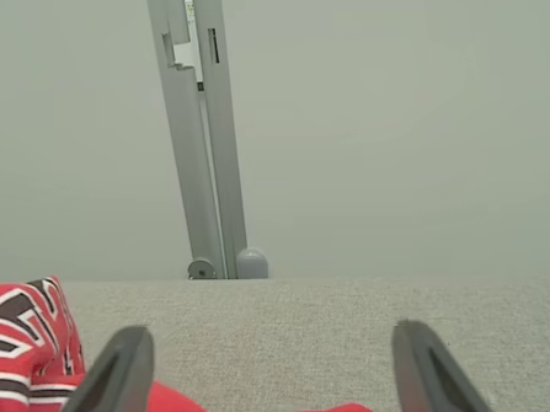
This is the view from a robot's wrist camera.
The point at (122, 314) is at a depth of 39.7 centimeters.
Relative to the camera, the point at (388, 99) sits at a depth of 66.8 centimeters.
The distance from the camera to the point at (81, 166) comes out to 73.1 centimeters.
The segment joining the point at (81, 166) and the point at (399, 19) has a length of 38.8 centimeters.
The z-distance from the camera to the point at (399, 19) is 63.9 centimeters.
